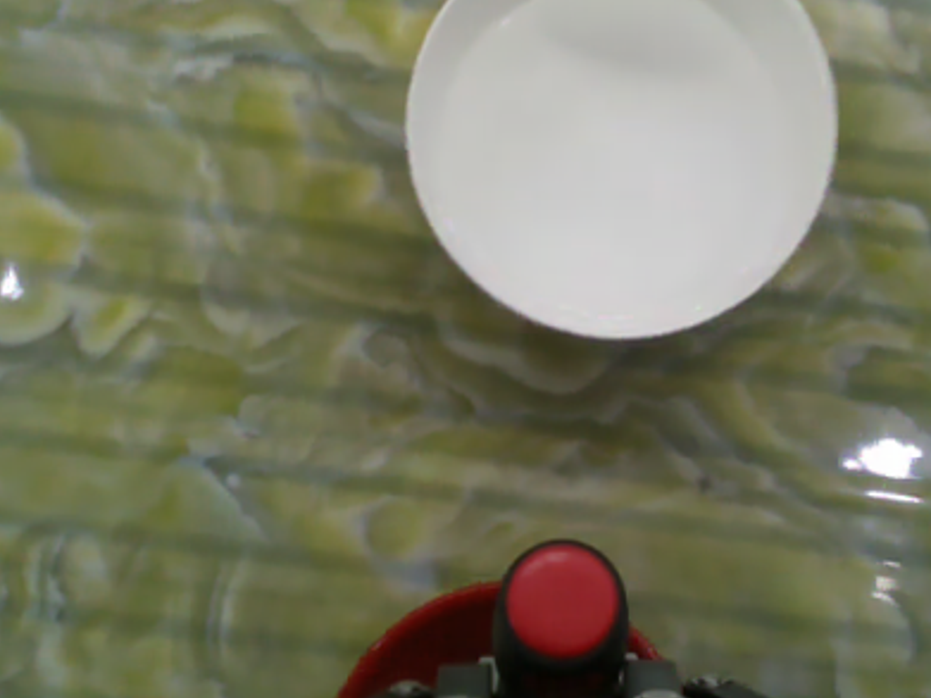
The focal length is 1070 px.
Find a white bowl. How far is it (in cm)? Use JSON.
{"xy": [622, 96], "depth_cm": 51.9}
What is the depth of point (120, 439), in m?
0.519
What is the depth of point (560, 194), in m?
0.513
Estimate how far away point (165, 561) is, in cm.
51.8
